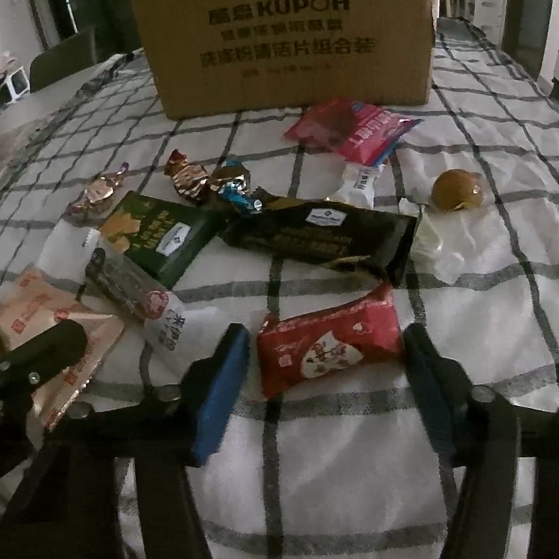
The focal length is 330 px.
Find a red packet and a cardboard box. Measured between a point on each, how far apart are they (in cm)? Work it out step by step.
Red packet: at (307, 346), depth ≈ 10.8 cm
Cardboard box: at (292, 16), depth ≈ 19.1 cm
Difference in the image plane ≈ 19.3 cm
Depth difference = 19.1 - 10.8 = 8.3 cm
Total distance = √(difference in the image plane² + depth difference²) = √(19.3² + 8.3²) = 21.0 cm
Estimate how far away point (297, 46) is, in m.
0.210
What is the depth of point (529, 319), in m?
0.122
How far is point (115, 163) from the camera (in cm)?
23.4
